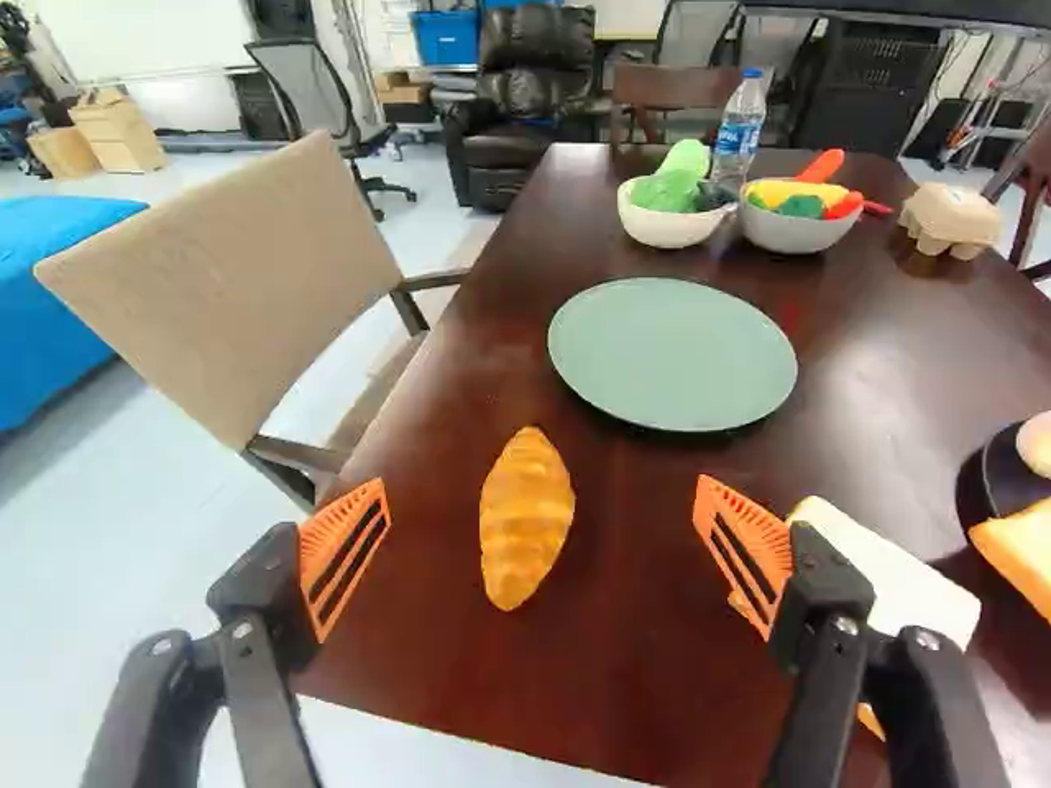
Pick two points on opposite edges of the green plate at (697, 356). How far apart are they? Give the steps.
True span ≈ 25.2 cm
Edge pixels: (548, 349), (797, 362)
Span in pixels = √((797 - 548)² + (362 - 349)²) = 249 px
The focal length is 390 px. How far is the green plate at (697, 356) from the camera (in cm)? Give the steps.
Depth = focal length · true span / span in pixels = 390 · 25.2 / 249 = 39.5 cm
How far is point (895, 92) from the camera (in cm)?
222.6
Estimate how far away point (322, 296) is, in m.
0.627
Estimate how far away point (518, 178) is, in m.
2.354
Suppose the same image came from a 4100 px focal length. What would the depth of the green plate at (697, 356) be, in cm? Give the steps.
Depth = focal length · true span / span in pixels = 4100 · 25.2 / 249 = 414.9 cm
